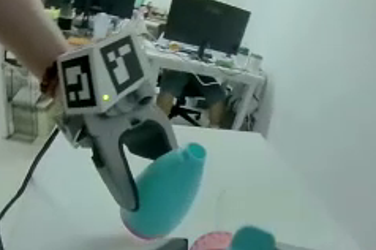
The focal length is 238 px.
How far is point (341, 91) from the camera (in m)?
1.276
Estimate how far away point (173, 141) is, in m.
0.335
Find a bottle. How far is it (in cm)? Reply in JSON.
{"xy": [163, 186], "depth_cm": 25.4}
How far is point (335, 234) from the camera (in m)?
0.451
